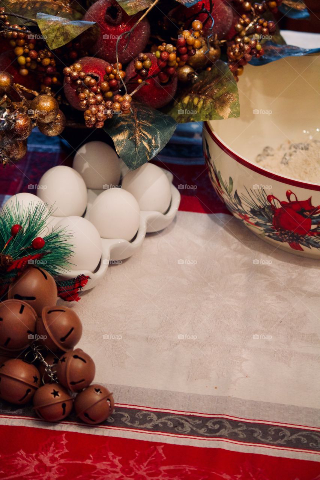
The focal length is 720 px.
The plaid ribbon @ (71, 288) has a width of 1.9 centimetres.
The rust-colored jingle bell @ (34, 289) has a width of 3.6 centimetres.
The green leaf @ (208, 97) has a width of 4.5 centimetres.
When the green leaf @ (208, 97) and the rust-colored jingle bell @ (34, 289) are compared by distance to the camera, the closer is the rust-colored jingle bell.
